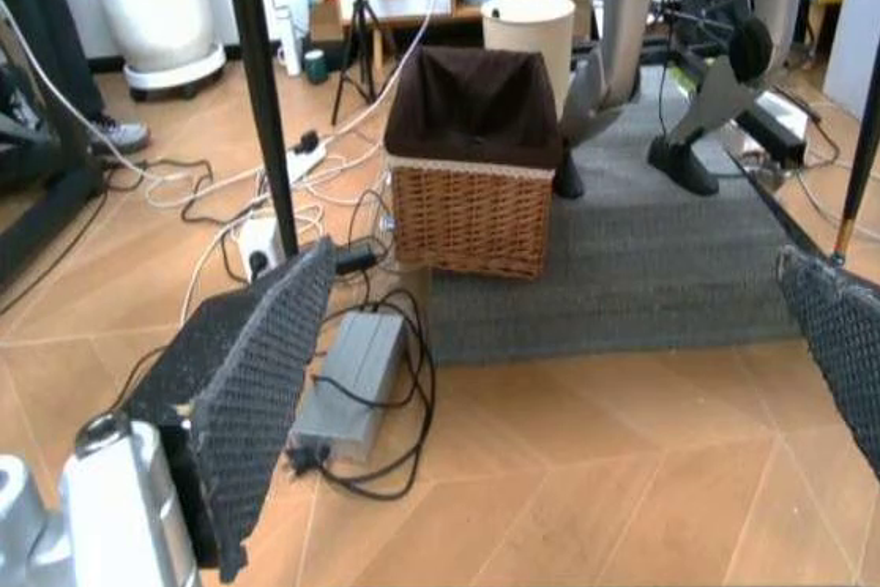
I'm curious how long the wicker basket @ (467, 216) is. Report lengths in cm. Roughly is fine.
29
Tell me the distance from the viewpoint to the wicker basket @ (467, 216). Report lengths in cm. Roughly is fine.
98
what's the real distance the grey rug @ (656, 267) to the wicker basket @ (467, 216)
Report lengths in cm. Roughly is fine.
40
